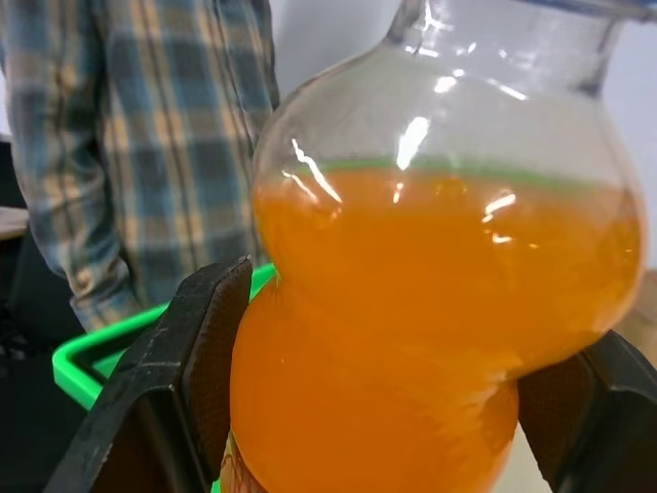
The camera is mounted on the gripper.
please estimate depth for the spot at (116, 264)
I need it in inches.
roughly 22 inches
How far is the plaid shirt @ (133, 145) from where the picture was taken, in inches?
roughly 21 inches
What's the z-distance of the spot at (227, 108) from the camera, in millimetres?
roughly 603 millimetres
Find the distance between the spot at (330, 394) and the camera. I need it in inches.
roughly 3 inches
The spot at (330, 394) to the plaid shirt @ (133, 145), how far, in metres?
roughly 0.57 metres
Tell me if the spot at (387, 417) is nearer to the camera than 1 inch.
nope
